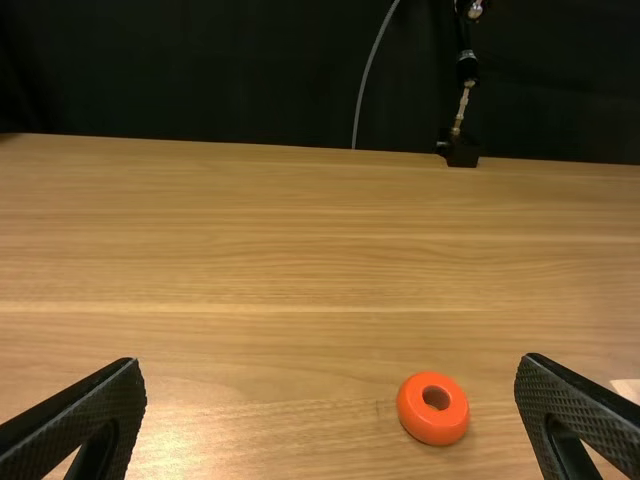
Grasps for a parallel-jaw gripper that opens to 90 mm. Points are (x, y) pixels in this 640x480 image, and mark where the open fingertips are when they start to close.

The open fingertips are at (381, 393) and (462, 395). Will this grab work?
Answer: Yes

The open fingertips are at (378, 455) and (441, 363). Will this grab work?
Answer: Yes

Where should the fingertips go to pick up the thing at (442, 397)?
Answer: [[381, 389], [482, 444]]

